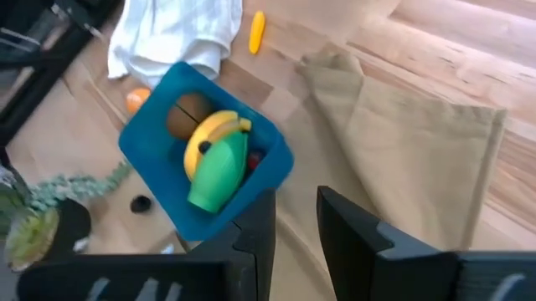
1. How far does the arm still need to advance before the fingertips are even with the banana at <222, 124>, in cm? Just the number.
20.4
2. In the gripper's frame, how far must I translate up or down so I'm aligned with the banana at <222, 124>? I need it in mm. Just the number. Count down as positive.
+24
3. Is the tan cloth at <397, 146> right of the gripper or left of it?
right
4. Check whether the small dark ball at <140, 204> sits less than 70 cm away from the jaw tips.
yes
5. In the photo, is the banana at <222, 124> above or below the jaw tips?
above
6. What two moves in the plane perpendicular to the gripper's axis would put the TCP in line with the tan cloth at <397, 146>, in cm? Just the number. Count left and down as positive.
-10.5, +2.9
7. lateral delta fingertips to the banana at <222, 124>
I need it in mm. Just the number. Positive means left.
+69
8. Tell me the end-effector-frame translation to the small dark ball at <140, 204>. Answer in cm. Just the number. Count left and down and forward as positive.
+18.0, +12.9, +20.2
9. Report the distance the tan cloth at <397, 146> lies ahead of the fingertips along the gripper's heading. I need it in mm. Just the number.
141
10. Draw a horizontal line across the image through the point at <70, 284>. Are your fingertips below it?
no
